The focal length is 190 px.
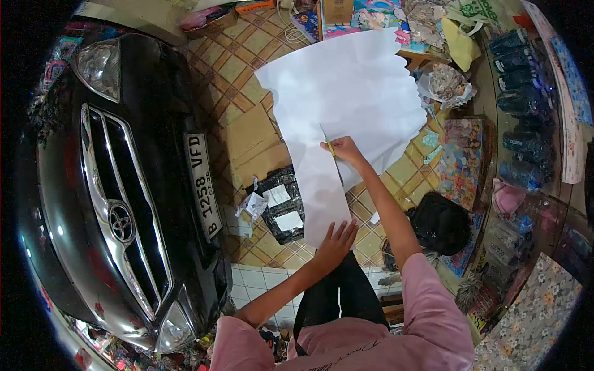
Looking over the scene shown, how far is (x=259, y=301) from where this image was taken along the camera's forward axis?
347 millimetres

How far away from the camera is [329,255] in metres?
0.412

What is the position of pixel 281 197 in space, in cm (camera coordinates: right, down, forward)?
(-16.6, 7.7, 110.2)

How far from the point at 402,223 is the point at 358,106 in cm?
36.1

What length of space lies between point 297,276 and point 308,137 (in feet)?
1.300

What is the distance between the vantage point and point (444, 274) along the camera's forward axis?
1.048 m

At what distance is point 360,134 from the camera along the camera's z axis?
55.9 centimetres

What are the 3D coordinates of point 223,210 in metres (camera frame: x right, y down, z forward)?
(-0.594, 0.184, 1.216)

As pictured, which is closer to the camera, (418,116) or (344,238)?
(344,238)

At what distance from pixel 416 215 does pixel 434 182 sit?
25.0 cm

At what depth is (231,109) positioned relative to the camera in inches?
41.79

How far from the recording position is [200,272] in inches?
26.93

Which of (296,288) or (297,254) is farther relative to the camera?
(297,254)

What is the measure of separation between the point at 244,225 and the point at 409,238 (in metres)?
1.116

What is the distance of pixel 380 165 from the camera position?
2.352 feet

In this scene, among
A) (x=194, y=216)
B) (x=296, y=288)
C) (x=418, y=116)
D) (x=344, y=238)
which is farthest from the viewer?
(x=194, y=216)

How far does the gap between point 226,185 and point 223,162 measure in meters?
0.150

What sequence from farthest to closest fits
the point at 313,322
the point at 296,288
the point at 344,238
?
the point at 313,322, the point at 344,238, the point at 296,288

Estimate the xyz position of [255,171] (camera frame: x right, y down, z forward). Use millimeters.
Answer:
(-324, -73, 1110)

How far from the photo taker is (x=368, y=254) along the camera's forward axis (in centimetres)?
122.6

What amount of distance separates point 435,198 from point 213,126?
1.519 meters

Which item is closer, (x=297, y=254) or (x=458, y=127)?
(x=458, y=127)

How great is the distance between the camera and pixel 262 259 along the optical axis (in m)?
1.308
